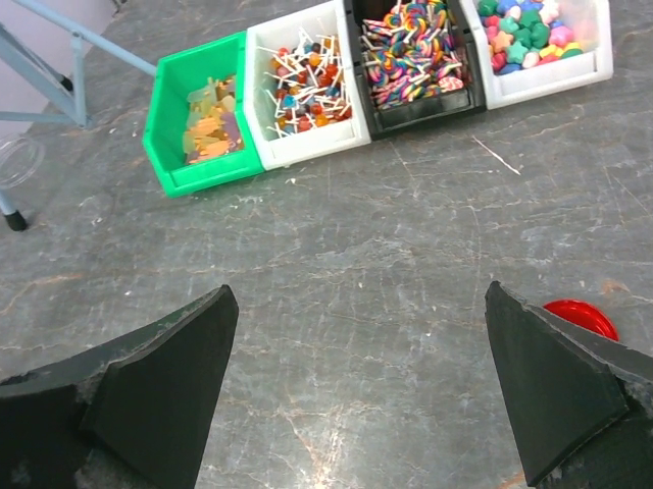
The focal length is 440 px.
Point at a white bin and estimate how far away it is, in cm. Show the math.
Position in the image: (340, 137)
Opposite edges: (244, 97), (353, 74)
Span in the image = sqrt((353 - 244)^2 + (97 - 74)^2) = 111 px
Real span ≈ 11.9 cm
Distance = focal length * real span / span in the image = 440 * 11.9 / 111 = 47.2 cm
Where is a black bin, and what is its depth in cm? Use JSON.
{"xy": [460, 102], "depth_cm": 44.1}
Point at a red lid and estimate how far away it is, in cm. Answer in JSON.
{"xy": [599, 321], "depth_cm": 33.2}
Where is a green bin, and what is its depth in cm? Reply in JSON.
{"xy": [214, 60], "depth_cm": 54.6}
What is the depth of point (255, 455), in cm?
36.5
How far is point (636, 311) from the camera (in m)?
0.341
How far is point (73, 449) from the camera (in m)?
0.068
